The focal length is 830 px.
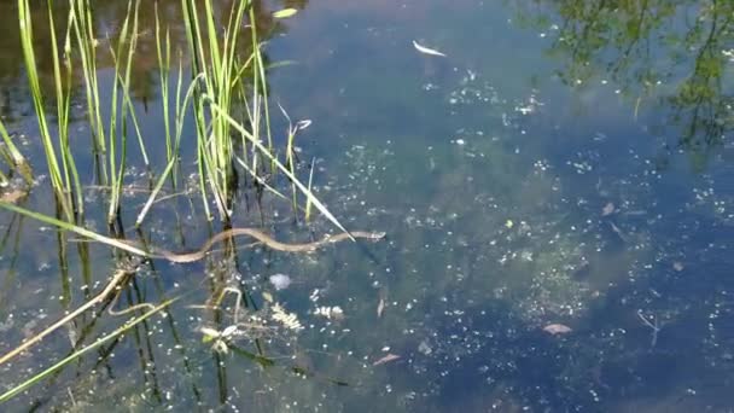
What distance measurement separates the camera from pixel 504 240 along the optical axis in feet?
9.70

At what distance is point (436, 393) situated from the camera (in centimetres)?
247

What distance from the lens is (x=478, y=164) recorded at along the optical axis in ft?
10.8

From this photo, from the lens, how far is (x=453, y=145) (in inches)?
134

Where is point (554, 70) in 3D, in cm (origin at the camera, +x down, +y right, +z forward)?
(-62, 86, 380)

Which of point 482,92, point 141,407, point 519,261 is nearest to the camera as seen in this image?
point 141,407

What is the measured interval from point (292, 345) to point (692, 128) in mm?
1959

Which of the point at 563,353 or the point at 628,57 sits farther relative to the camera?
the point at 628,57

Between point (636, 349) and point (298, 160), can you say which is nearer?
point (636, 349)

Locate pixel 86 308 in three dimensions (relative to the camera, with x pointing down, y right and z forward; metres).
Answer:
(0.33, -0.91, 2.69)

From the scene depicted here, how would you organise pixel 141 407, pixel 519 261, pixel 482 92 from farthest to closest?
1. pixel 482 92
2. pixel 519 261
3. pixel 141 407

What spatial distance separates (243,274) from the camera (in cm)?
288

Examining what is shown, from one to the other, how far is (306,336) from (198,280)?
458 mm

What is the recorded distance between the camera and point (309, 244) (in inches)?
116

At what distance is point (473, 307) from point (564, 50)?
1.71 meters

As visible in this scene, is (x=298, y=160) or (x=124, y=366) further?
(x=298, y=160)

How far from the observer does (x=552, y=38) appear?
401 cm

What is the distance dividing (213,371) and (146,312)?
347 mm

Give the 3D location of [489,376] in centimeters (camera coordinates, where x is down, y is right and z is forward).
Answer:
(51, 37, 251)

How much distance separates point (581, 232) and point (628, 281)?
10.5 inches

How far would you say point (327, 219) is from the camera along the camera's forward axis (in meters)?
3.06

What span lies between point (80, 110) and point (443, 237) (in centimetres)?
171

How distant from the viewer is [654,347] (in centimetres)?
259
